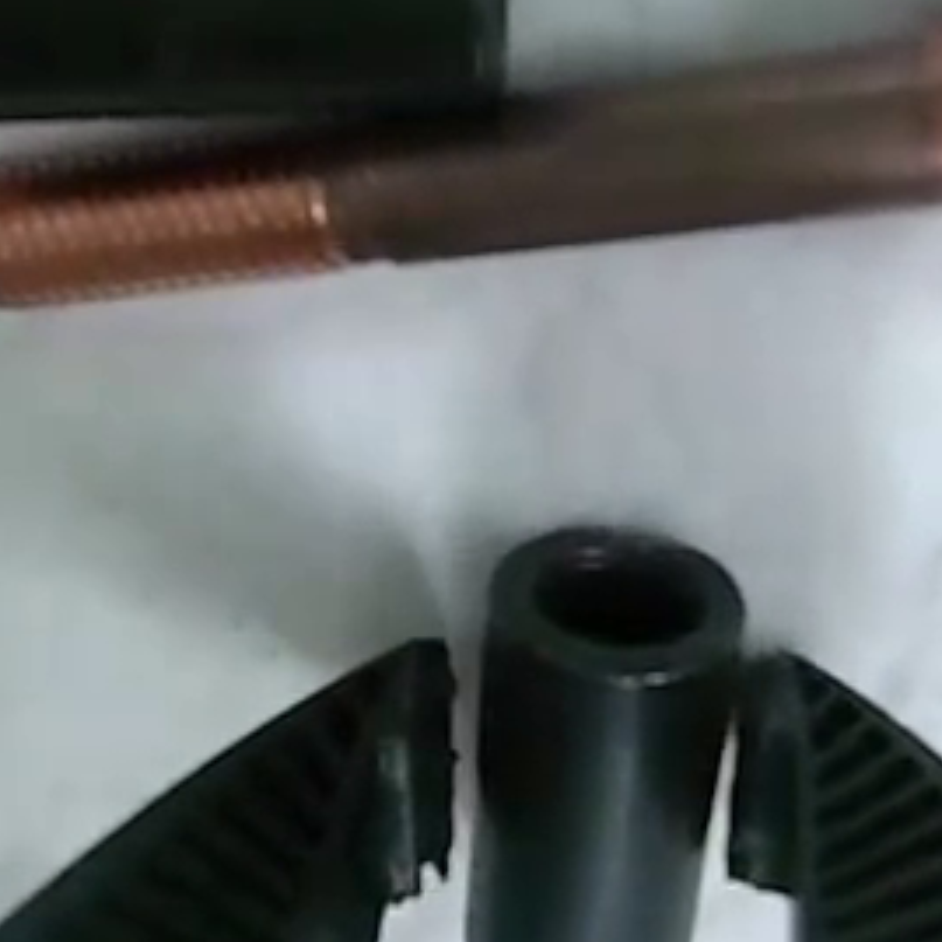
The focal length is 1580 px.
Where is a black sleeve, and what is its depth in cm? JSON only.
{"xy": [604, 765], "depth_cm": 10.7}
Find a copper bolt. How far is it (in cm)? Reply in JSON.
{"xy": [712, 159], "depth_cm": 8.5}
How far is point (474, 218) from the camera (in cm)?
8.9
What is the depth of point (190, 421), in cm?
10.4
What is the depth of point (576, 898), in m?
0.114
